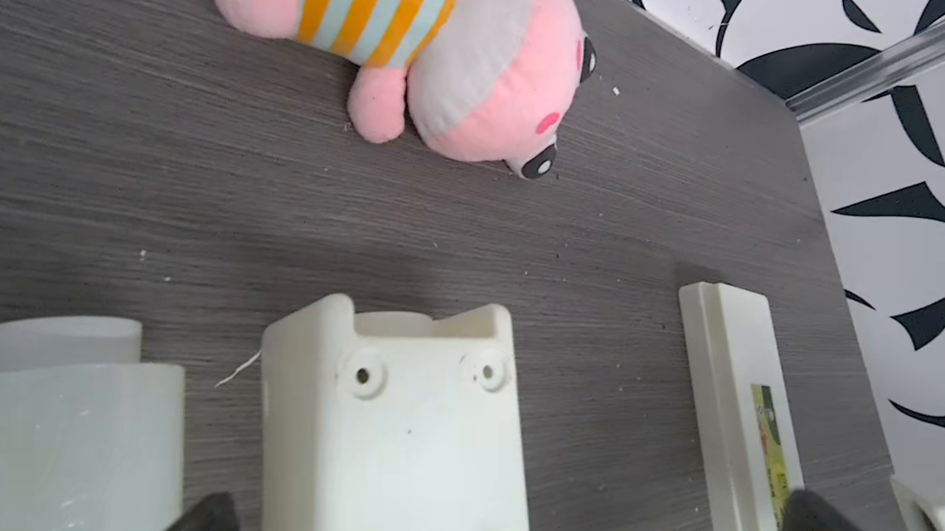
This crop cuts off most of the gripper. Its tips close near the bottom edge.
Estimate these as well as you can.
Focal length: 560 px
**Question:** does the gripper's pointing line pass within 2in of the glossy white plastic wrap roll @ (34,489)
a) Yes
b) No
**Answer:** b

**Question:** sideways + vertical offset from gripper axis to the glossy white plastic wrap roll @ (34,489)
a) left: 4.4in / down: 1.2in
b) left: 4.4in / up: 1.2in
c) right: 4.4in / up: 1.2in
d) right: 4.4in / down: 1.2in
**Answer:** a

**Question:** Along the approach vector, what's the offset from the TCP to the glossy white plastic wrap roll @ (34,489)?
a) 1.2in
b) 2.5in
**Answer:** a

